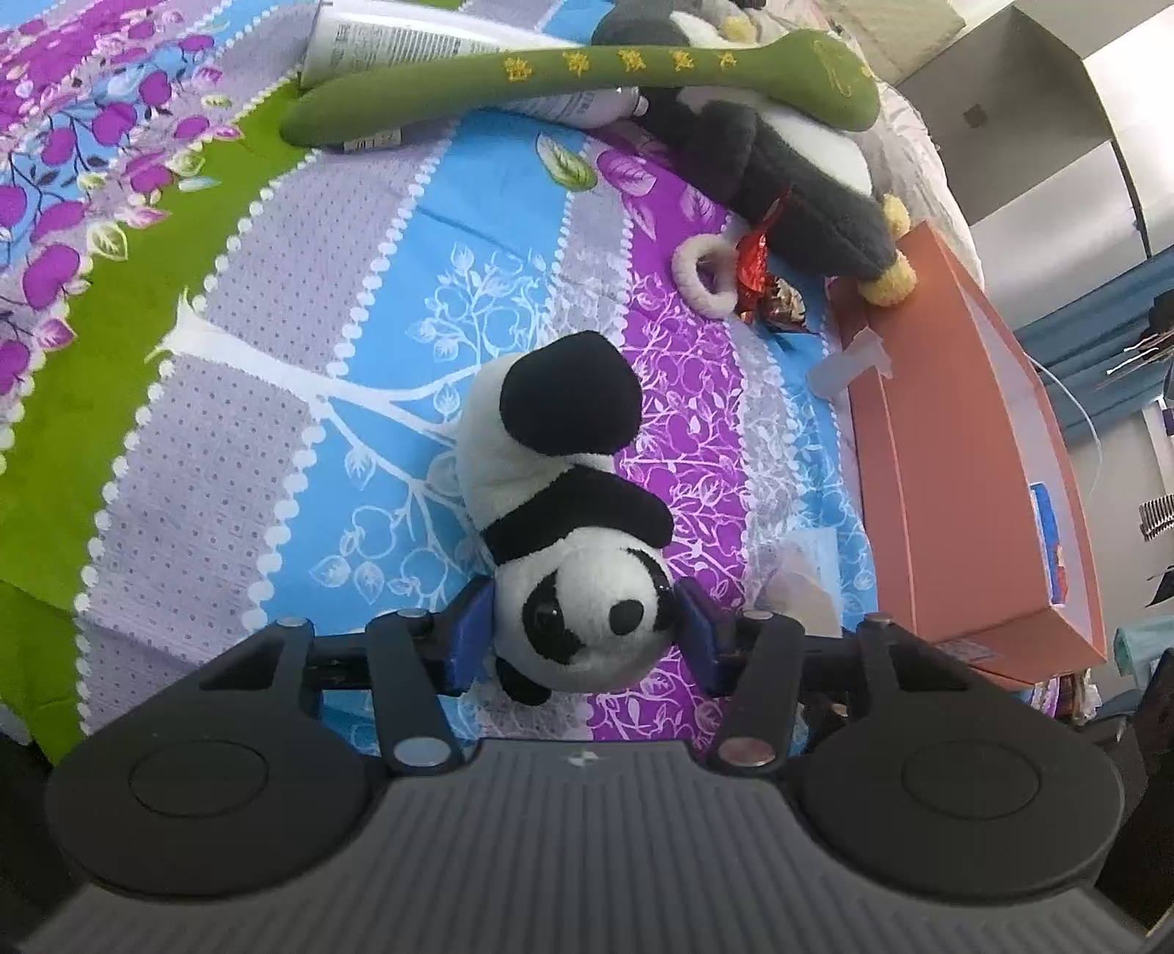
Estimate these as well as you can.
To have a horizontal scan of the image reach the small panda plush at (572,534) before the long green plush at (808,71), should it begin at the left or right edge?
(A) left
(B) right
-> A
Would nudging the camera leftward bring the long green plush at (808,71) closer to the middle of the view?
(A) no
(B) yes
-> A
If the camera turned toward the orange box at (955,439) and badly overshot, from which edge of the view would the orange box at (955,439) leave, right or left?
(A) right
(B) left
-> B
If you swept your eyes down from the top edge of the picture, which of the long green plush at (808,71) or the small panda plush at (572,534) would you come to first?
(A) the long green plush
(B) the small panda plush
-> A
